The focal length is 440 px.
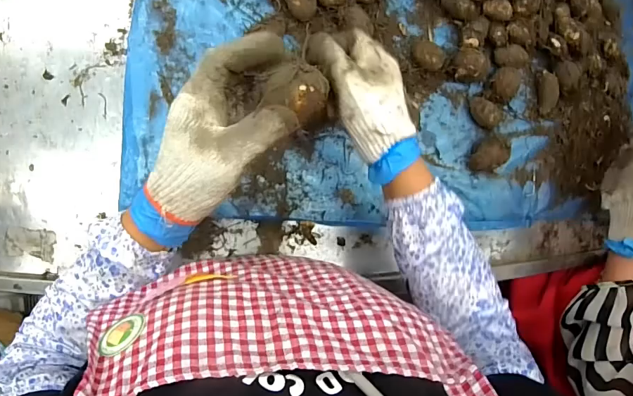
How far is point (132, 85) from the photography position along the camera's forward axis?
49.0 cm

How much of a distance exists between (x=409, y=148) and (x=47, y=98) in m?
0.449

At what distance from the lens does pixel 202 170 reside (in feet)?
0.907

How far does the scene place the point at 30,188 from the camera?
469 millimetres

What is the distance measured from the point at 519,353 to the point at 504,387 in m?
0.057

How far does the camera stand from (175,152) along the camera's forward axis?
27.8 centimetres

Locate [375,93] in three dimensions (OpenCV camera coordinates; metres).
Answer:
(0.052, -0.087, 0.359)

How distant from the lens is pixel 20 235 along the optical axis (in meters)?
0.466

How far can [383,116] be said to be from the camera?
0.360 meters

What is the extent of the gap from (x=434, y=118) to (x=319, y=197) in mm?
188

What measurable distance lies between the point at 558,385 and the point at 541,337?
95 mm

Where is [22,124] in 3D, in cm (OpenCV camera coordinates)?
(-38.3, -9.6, 47.0)

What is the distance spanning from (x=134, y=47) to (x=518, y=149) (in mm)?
535

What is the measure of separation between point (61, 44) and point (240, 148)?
15.14 inches

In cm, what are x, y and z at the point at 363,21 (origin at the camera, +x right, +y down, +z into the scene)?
(6.5, -21.3, 50.2)

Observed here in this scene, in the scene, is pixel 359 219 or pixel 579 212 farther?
pixel 579 212

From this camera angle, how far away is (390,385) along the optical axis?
22.1 cm

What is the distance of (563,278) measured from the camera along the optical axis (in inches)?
24.72

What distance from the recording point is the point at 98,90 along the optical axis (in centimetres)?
48.7
